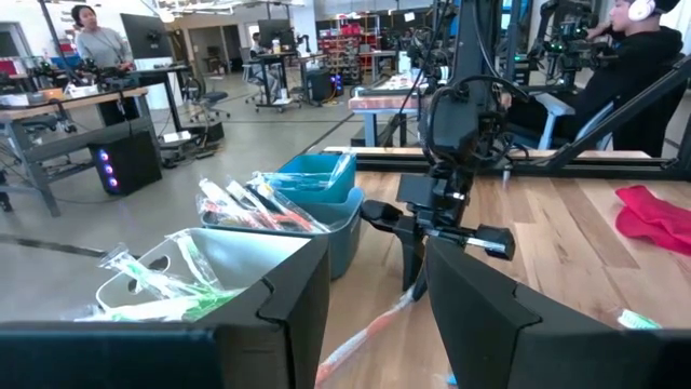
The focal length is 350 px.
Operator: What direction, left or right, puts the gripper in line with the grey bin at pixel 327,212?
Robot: left
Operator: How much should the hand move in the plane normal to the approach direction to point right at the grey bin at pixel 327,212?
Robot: 42 mm to the left, 147 mm down
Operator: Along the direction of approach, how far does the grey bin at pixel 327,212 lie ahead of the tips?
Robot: 395 mm
